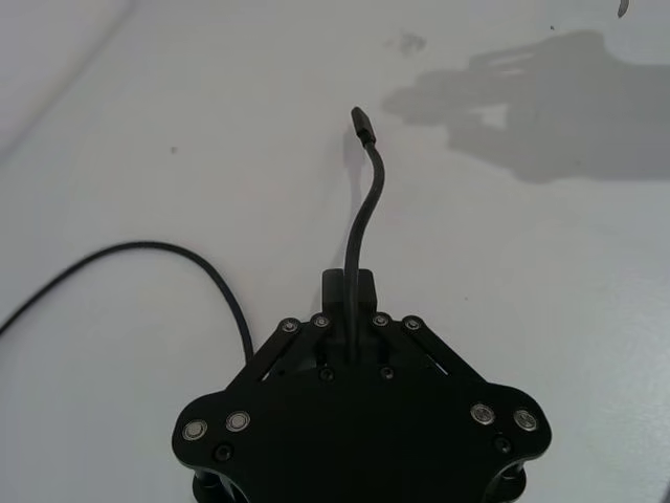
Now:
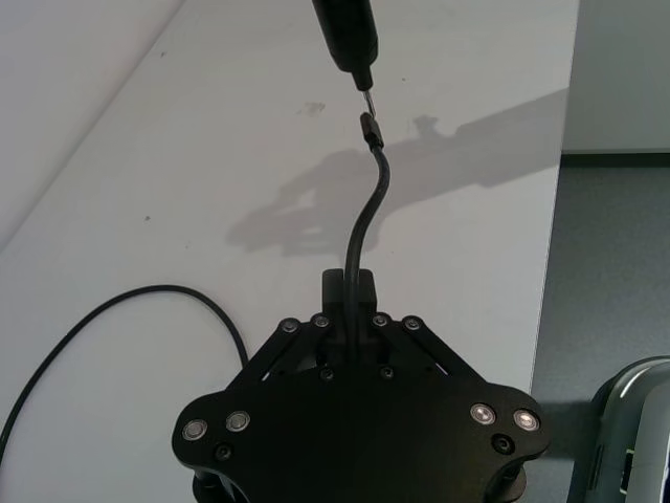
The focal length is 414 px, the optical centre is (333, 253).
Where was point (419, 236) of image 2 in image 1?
[523, 255]
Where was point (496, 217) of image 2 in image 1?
[649, 257]
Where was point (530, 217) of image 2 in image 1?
out of view
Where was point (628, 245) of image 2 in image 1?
out of view
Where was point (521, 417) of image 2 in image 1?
on the gripper
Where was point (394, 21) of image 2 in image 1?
out of view
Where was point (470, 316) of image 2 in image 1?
[568, 407]
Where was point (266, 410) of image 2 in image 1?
on the gripper
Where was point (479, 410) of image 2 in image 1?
on the gripper
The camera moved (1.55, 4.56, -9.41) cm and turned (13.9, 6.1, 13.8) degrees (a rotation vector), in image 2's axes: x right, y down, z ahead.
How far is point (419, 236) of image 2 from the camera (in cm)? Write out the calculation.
Same point in image 1: (523, 255)
Lens distortion: small
Corrected for the turn = (523, 255) rotated by (-13.9, -6.1, -13.8) degrees = (482, 315)
Shift in y = 315 - 236 = 79 px
Pixels from centre = 315 - 253 = 62 px
Depth = (focal length * move down - pixels from centre * move ahead) / shift = (414 * 4.56 - 62 * (-9.41)) / 79 = (1887.84 - (-583.42)) / 79 = 2471.26 / 79 = 31.3 cm
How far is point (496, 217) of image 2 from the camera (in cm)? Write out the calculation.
Same point in image 1: (649, 257)
Lens distortion: small
Corrected for the turn = (649, 257) rotated by (-13.9, -6.1, -13.8) degrees = (591, 288)
Shift in x = 591 - 496 = 95 px
Pixels from centre = 591 - 333 = 258 px
Depth = (focal length * move right - pixels from centre * move ahead) / shift = (414 * 1.55 - 258 * (-9.41)) / 95 = (641.7 - (-2427.78)) / 95 = 3069.48 / 95 = 32.3 cm
